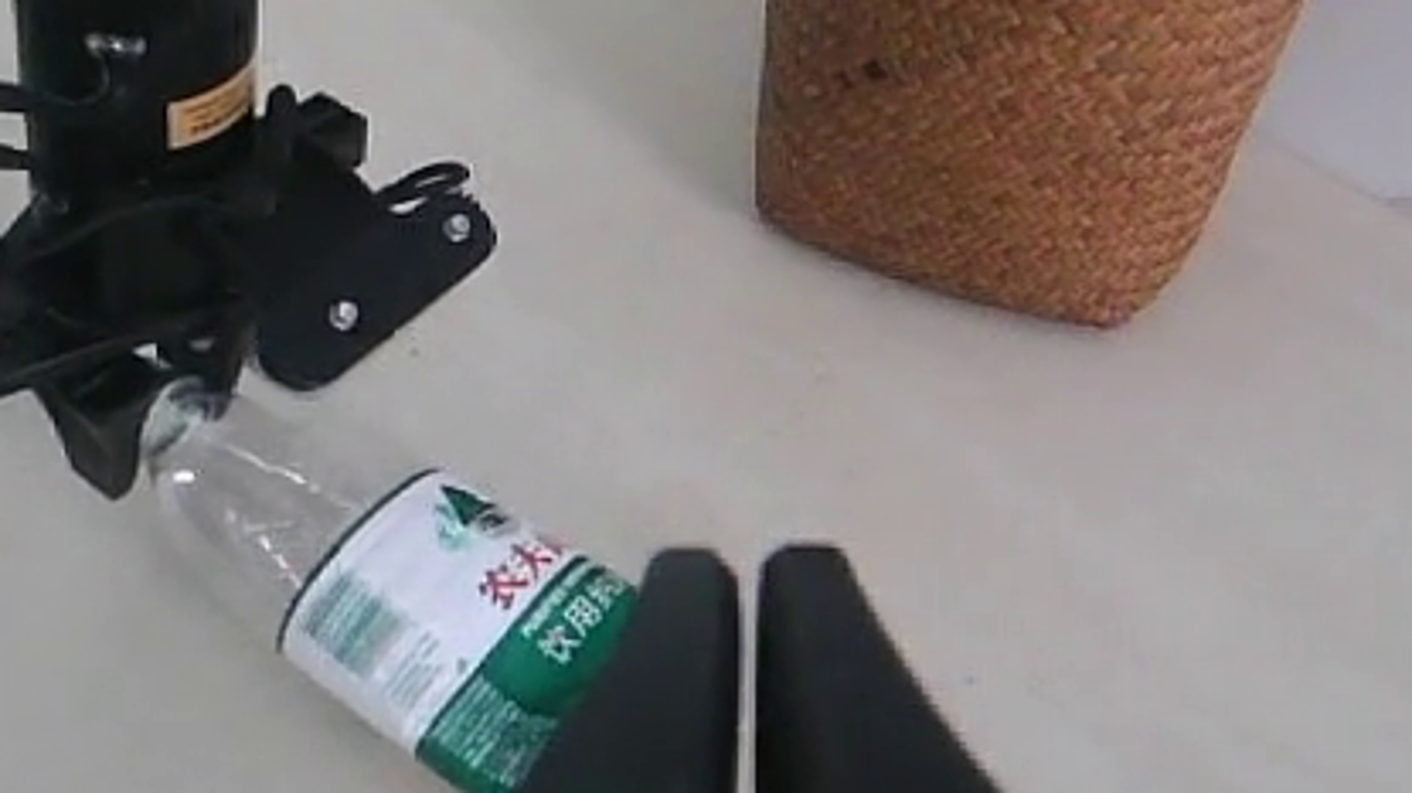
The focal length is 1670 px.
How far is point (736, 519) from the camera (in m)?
0.57
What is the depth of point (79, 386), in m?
0.46
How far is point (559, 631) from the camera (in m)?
0.45
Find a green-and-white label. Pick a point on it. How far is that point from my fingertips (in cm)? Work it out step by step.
Where the fingertips would meet: pixel (764, 662), depth ≈ 12.0 cm
Green-and-white label: pixel (461, 627), depth ≈ 44.8 cm
Forward = object depth - fingertip depth = 44.8 - 12.0 = 32.8 cm
Right of the fingertips ≈ -8.2 cm
Down from the fingertips ≈ 7.8 cm
Distance = √(forward² + right² + down²) = √(32.8² + (-8.2)² + 7.8²) = 34.7 cm
